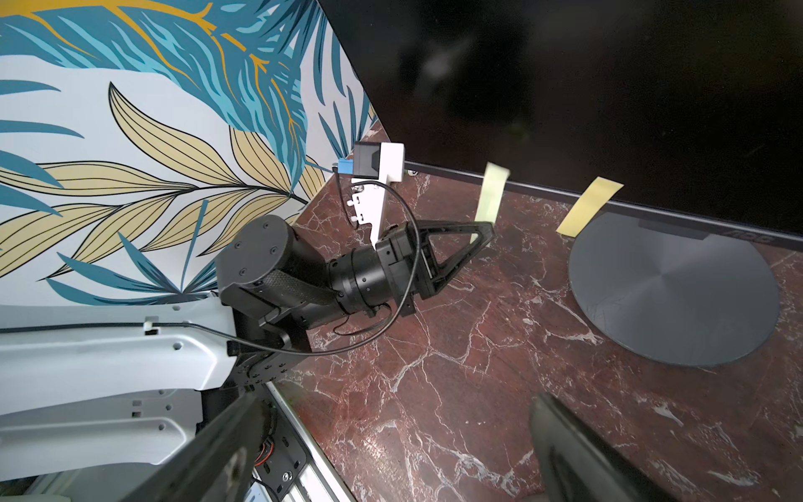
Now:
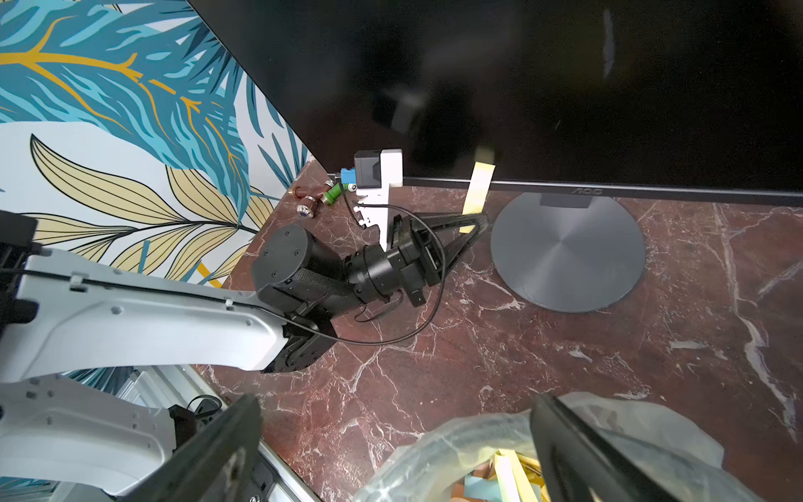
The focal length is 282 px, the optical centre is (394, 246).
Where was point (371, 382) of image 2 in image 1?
[413, 386]
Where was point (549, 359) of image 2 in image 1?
[626, 409]
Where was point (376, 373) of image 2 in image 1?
[420, 378]
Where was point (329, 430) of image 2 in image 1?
[365, 425]
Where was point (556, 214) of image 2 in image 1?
[660, 241]
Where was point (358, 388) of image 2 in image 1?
[399, 389]
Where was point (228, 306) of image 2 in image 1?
moved
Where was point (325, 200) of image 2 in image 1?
hidden
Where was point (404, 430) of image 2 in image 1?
[445, 446]
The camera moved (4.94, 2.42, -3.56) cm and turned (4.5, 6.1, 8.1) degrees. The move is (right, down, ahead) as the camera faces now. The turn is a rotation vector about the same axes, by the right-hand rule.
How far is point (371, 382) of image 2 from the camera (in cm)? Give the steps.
Same point in image 1: (413, 386)
Lens distortion: small, but non-square pixels can throw off triangulation
Depth: about 42.8 cm
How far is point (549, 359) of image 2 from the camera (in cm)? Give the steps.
Same point in image 1: (626, 409)
Lens distortion: small, but non-square pixels can throw off triangulation
Depth: about 36.9 cm
